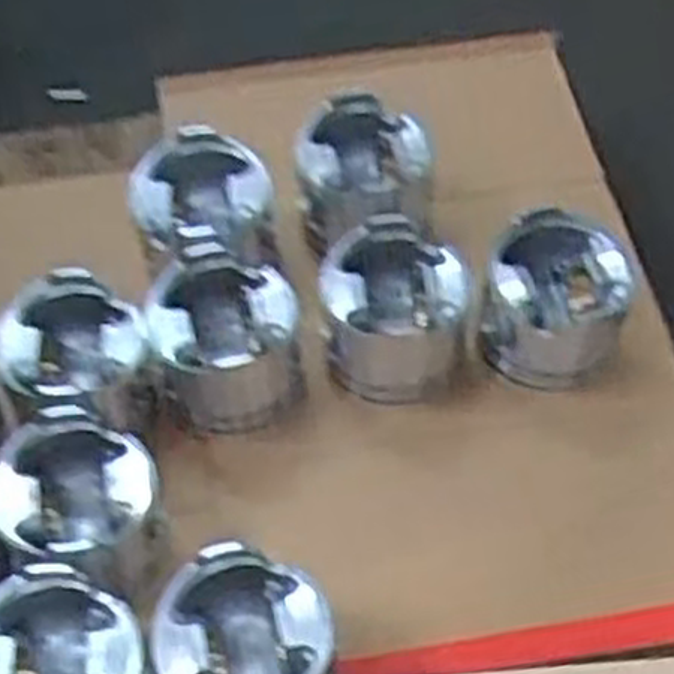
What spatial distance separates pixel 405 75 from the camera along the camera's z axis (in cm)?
125.0

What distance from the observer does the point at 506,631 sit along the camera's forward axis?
0.816m

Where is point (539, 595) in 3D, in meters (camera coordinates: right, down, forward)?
(0.153, 0.195, 0.856)

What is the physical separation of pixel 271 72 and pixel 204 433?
1.429 ft

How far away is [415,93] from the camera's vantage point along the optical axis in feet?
4.194

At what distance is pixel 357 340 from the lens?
0.885 m

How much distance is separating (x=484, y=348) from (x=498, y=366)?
0.72 inches

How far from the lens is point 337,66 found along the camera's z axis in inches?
47.46

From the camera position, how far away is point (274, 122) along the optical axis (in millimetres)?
1223

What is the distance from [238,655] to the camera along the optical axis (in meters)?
0.768

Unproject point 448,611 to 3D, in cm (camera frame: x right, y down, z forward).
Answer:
(8.4, 20.6, 84.7)

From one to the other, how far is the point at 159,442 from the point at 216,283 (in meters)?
0.133

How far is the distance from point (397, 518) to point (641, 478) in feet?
0.667

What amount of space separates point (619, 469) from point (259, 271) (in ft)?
1.065

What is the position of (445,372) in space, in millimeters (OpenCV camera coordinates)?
(84, 29, 903)

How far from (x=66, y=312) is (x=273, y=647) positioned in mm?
316

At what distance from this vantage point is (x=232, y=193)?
97.2cm

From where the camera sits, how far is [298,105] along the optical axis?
121.6 centimetres
